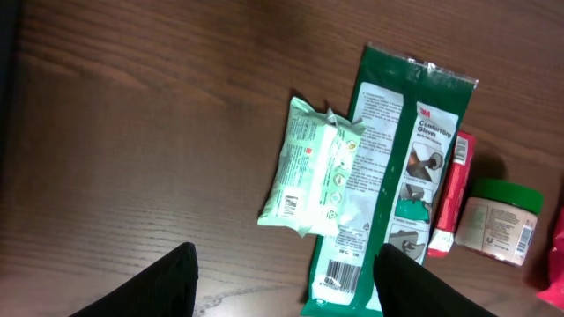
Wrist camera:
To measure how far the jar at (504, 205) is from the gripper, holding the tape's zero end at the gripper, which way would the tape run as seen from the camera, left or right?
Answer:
right
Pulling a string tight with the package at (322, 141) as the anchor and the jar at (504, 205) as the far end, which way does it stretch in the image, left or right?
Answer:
right
